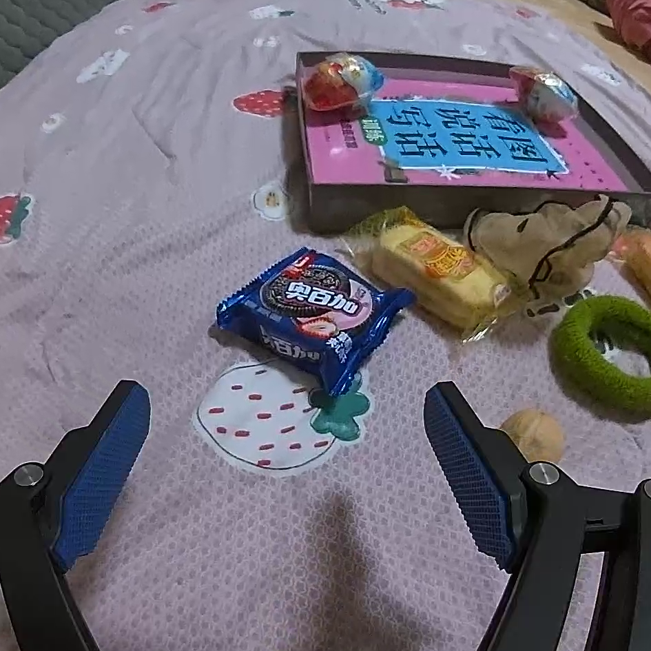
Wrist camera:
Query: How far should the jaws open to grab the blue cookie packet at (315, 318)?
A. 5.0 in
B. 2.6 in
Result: B
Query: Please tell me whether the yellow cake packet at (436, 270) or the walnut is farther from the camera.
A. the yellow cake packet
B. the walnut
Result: A
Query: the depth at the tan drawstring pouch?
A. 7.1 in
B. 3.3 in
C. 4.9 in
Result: A
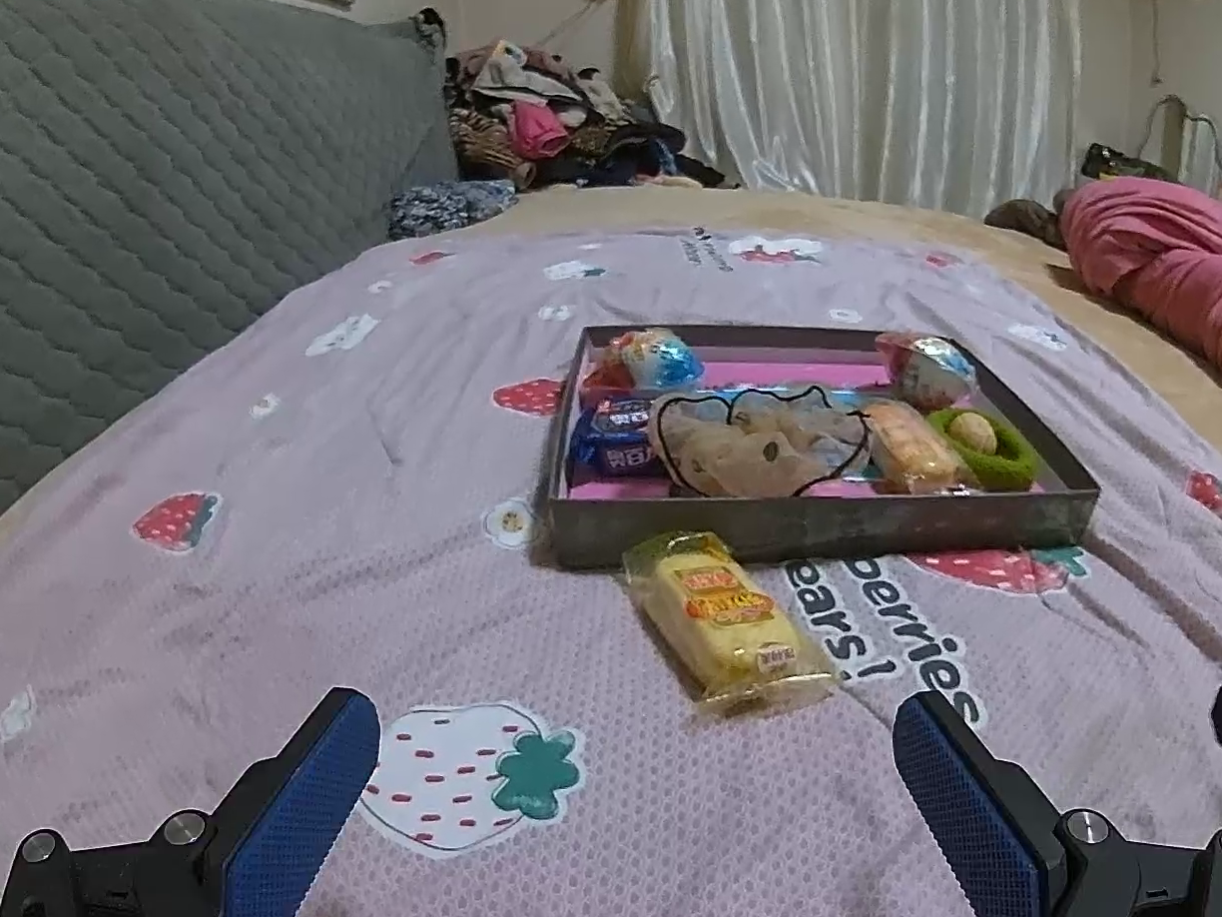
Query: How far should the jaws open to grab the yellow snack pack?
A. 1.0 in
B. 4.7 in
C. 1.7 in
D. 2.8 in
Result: C
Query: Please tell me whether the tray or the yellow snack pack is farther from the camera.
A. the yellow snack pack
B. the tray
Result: B
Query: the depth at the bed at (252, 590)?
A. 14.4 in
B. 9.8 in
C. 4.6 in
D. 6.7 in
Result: B
